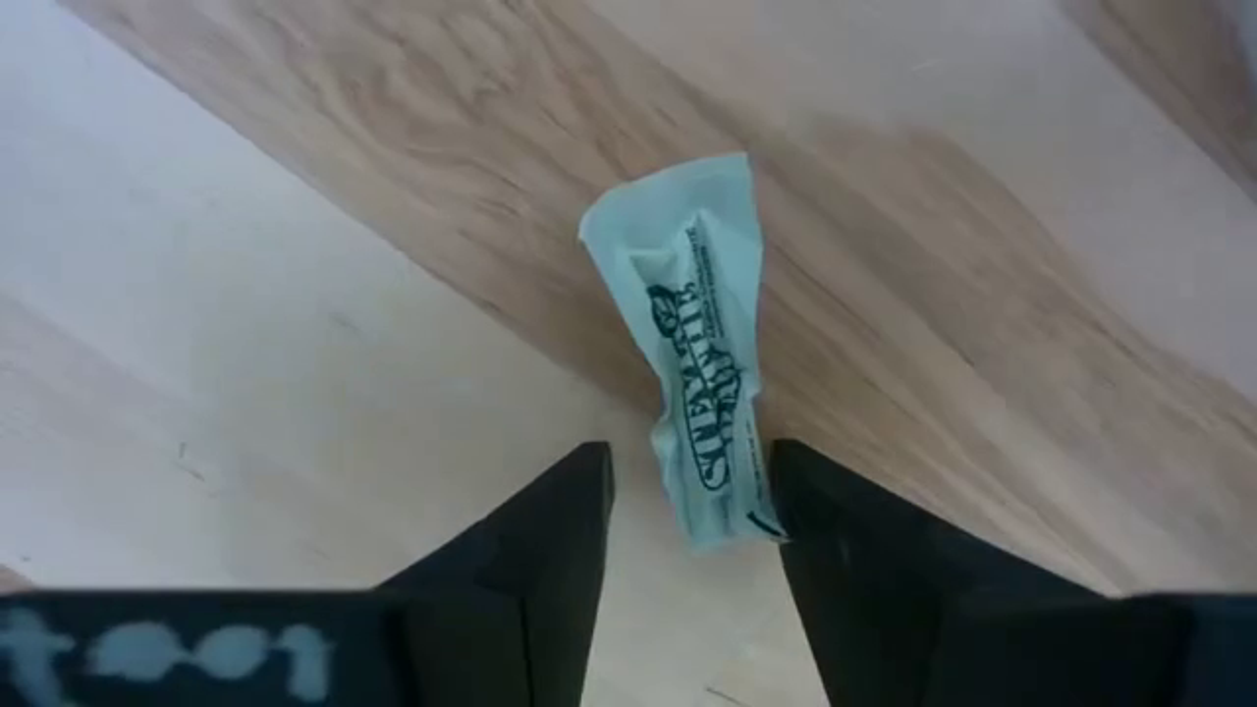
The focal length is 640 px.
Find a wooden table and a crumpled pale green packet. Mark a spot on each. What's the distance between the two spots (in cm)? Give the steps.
Wooden table: at (293, 334), depth ~ 9.9 cm
Crumpled pale green packet: at (704, 344), depth ~ 9.7 cm
Difference across the image ~ 6.4 cm
Depth difference = 9.9 - 9.7 = 0.2 cm
Total distance = sqrt(difference across the image**2 + depth difference**2) = sqrt(6.4**2 + 0.2**2) = 6.4 cm
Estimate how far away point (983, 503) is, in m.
0.109
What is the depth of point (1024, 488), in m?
0.108
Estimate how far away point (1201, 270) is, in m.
0.100
